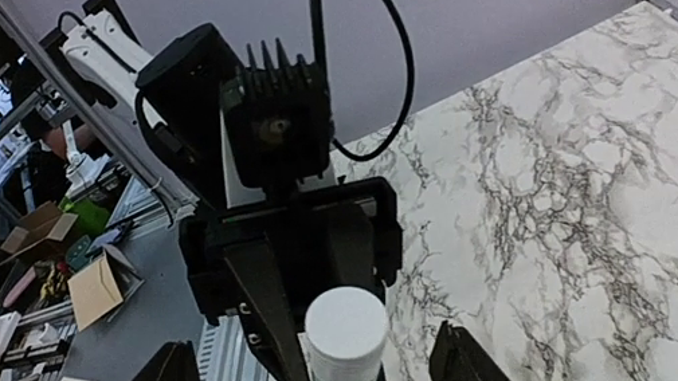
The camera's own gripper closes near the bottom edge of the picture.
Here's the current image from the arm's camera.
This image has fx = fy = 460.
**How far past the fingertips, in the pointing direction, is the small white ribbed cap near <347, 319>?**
Close to 0.3 in.

